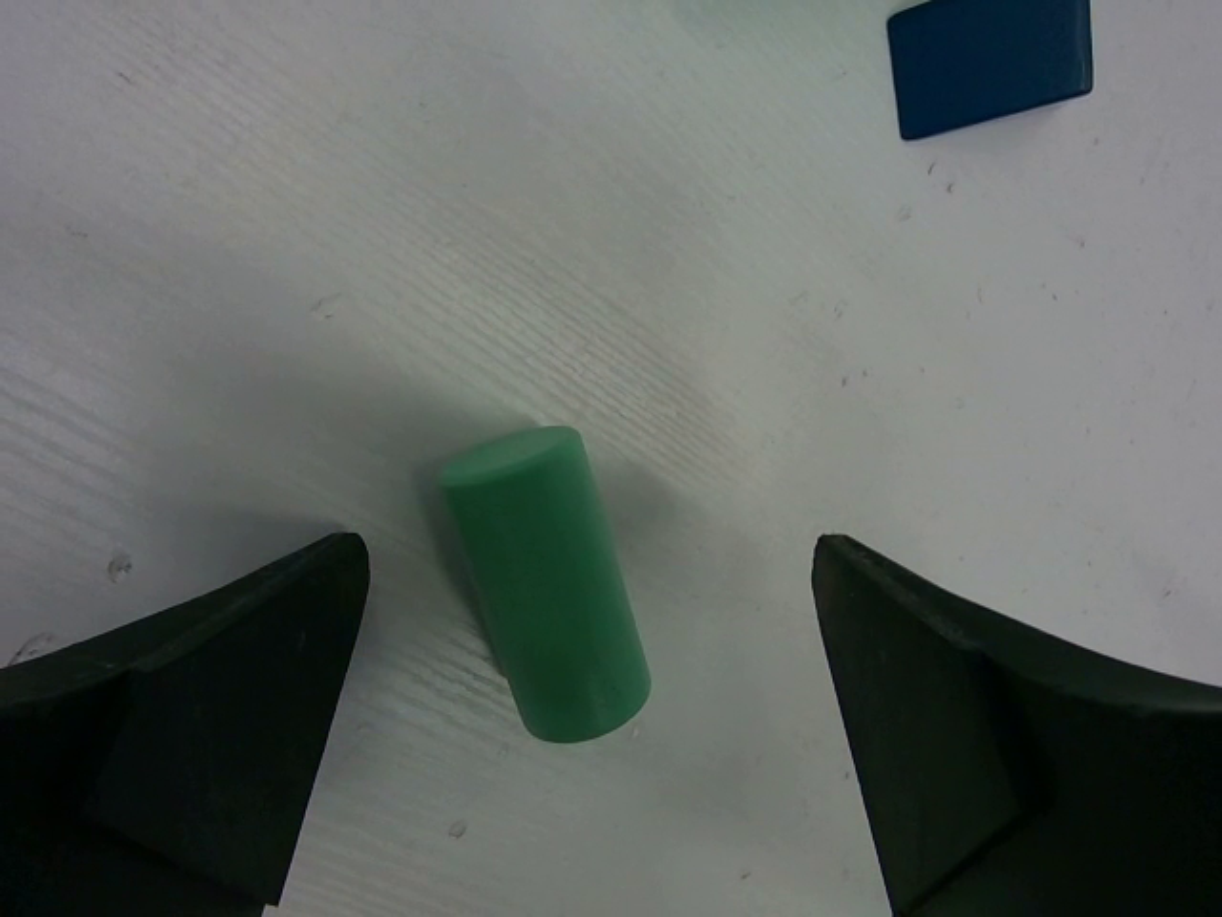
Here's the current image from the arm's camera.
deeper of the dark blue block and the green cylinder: the dark blue block
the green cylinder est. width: 30 mm
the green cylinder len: 63 mm
